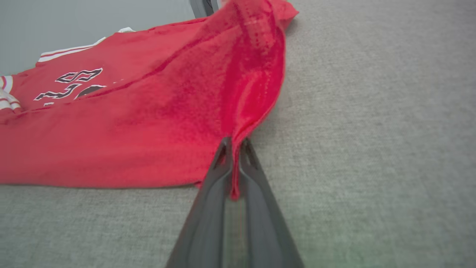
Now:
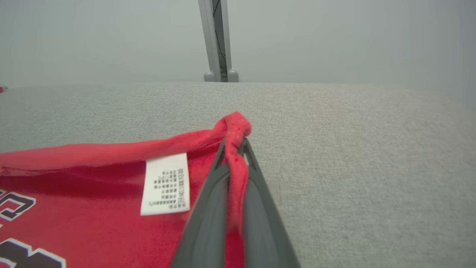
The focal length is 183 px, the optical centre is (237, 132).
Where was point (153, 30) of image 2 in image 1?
out of view
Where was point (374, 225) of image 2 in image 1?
[413, 107]
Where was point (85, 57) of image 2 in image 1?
[62, 34]
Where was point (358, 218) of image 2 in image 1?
[391, 103]
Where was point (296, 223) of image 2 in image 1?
[313, 121]
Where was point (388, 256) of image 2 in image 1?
[437, 136]
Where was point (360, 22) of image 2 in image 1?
out of view
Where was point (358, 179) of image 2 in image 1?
[384, 65]
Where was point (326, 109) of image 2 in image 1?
[333, 10]
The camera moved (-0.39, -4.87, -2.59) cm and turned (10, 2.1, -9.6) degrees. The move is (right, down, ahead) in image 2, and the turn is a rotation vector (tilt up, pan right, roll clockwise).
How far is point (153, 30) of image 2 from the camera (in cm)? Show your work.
Same point in image 1: out of view, so can't triangulate
Estimated depth ≈ 57.3 cm
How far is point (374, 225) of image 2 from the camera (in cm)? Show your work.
Same point in image 1: (413, 107)
Lens distortion: too large to triangulate
Estimated depth ≈ 13.1 cm
